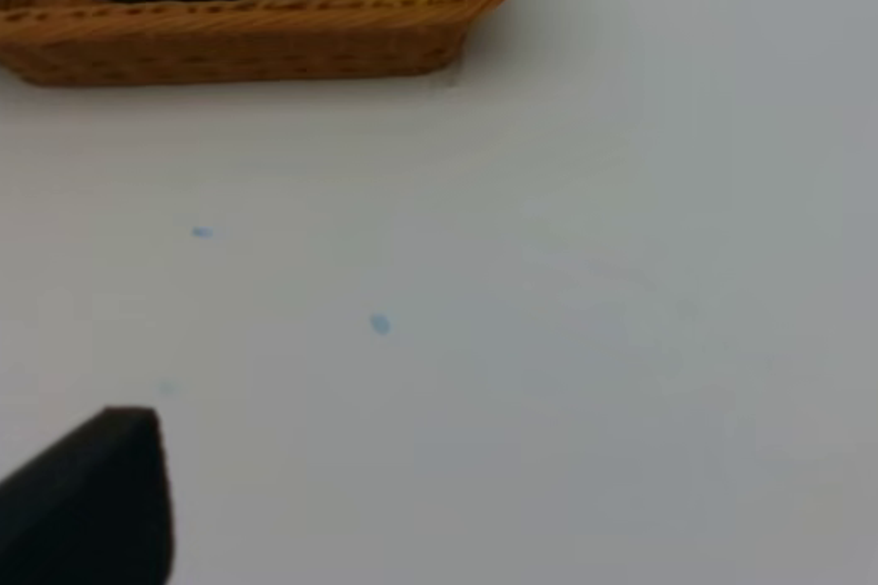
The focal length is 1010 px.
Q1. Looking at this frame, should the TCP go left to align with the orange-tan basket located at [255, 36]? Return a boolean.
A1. True

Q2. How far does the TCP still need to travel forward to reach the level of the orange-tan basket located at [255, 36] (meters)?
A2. About 0.338 meters.

